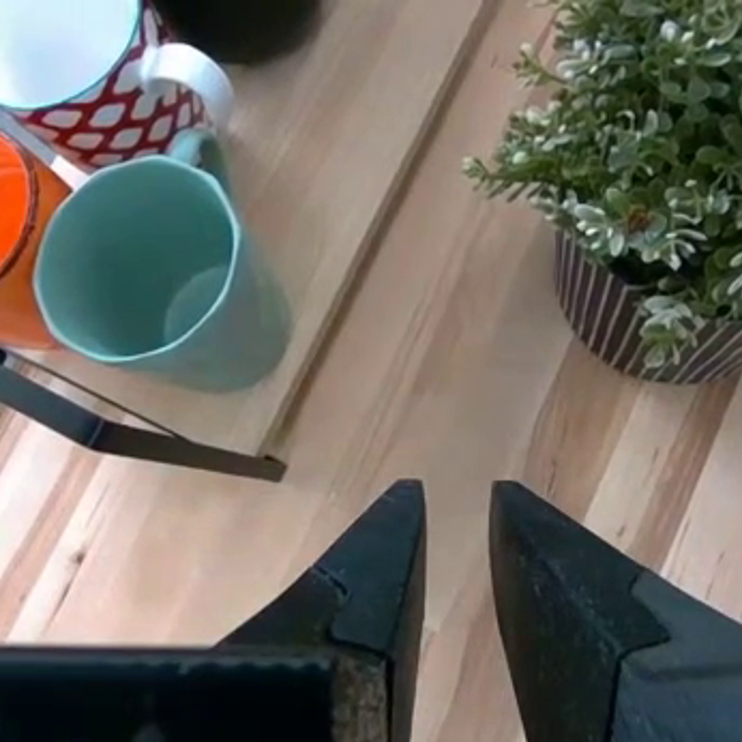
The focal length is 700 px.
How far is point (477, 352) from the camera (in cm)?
39.2
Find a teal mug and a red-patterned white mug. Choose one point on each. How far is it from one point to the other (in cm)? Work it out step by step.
Teal mug: at (155, 288), depth ~ 35.0 cm
Red-patterned white mug: at (80, 65), depth ~ 29.2 cm
Offset across the image ~ 8.7 cm
Depth offset = 35.0 - 29.2 = 5.8 cm
Distance = sqrt(offset across the image**2 + depth offset**2) = sqrt(8.7**2 + 5.8**2) = 10.5 cm
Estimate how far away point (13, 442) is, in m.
0.426
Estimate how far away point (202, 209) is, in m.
0.305
